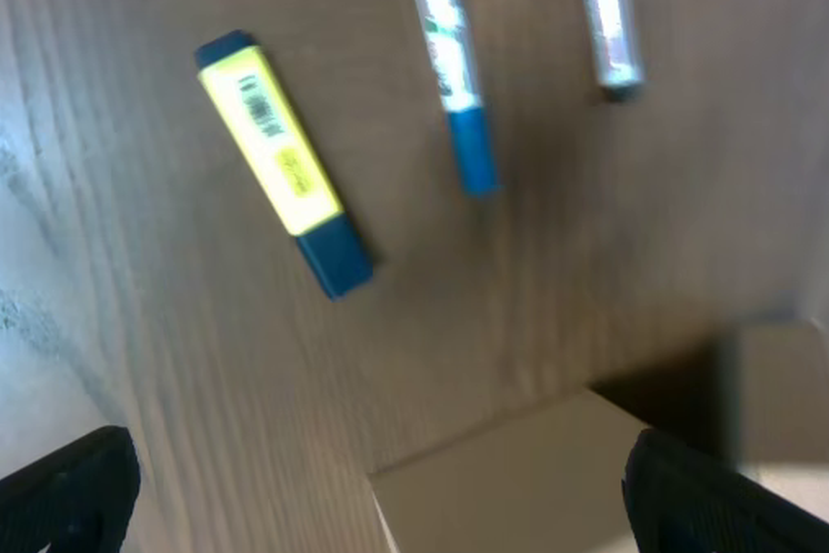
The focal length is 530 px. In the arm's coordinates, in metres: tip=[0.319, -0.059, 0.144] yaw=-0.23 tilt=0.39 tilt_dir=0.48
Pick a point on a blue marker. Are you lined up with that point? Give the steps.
Blue marker: pixel (447, 56)
Going straight down, the gripper lands at: (273, 275)
Gap right in the picture ≈ 0.077 m
Gap up in the picture ≈ 0.097 m
Picture right, in the arm's axes = (cos(yaw), sin(yaw)) = (cos(-0.23), sin(-0.23)) = (0.974, -0.228)
Picture up, in the arm's axes = (-sin(yaw), cos(yaw)) = (0.228, 0.974)
Move = gap right × picture right + gap up × picture up = 0.077 × (0.974, -0.228) + 0.097 × (0.228, 0.974) = (0.097, 0.077) m
Goal = tip + move = (0.319, -0.059) + (0.097, 0.077) = (0.416, 0.018) m
Distance to move = √(0.097² + 0.077²) = 0.124 m
Lined up (within 0.02 m)? 0.124 ≥ 0.02, so no
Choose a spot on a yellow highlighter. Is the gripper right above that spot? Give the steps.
Yellow highlighter: pixel (236, 76)
Going straight down, the gripper lands at: (273, 275)
Gap right in the picture ≈ -0.014 m
Gap up in the picture ≈ 0.084 m
Picture right, in the arm's axes = (cos(yaw), sin(yaw)) = (cos(-0.23), sin(-0.23)) = (0.974, -0.228)
Picture up, in the arm's axes = (-sin(yaw), cos(yaw)) = (0.228, 0.974)
Move = gap right × picture right + gap up × picture up = -0.014 × (0.974, -0.228) + 0.084 × (0.228, 0.974) = (0.006, 0.085) m
Goal = tip + move = (0.319, -0.059) + (0.006, 0.085) = (0.325, 0.026) m
Distance to move = √(0.006² + 0.085²) = 0.085 m
Lined up (within 0.02 m)? 0.085 ≥ 0.02, so no
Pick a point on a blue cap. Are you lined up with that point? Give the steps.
Blue cap: pixel (468, 125)
Going straight down, the gripper lands at: (273, 275)
Gap right in the picture ≈ 0.088 m
Gap up in the picture ≈ 0.068 m
Picture right, in the arm's axes = (cos(yaw), sin(yaw)) = (cos(-0.23), sin(-0.23)) = (0.974, -0.228)
Picture up, in the arm's axes = (-sin(yaw), cos(yaw)) = (0.228, 0.974)
Move = gap right × picture right + gap up × picture up = 0.088 × (0.974, -0.228) + 0.068 × (0.228, 0.974) = (0.101, 0.046) m
Goal = tip + move = (0.319, -0.059) + (0.101, 0.046) = (0.420, -0.013) m
Distance to move = √(0.101² + 0.046²) = 0.111 m
Lined up (within 0.02 m)? 0.111 ≥ 0.02, so no
